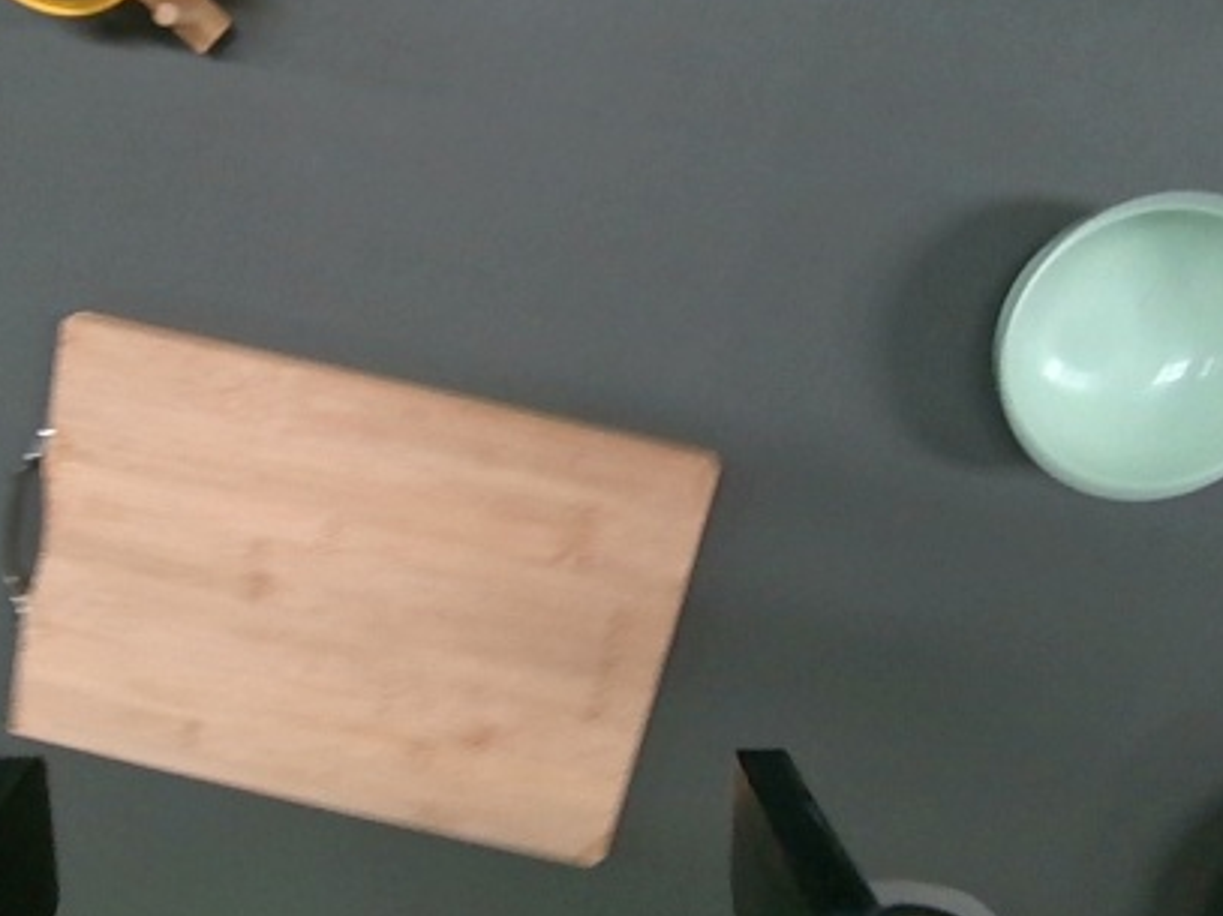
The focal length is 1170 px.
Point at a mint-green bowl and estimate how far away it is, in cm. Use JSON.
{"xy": [1158, 337], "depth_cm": 55.2}
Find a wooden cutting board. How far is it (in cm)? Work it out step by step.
Location: (329, 587)
Endpoints: (44, 523), (663, 663)
Size in the image = sqrt((663 - 44)^2 + (663 - 523)^2) = 635 px
True size ≈ 33.0 cm
Depth = focal length * true size / size in the image = 1170 * 33.0 / 635 = 60.8 cm
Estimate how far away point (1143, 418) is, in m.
0.553
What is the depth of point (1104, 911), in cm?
64.4
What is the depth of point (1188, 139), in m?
0.541
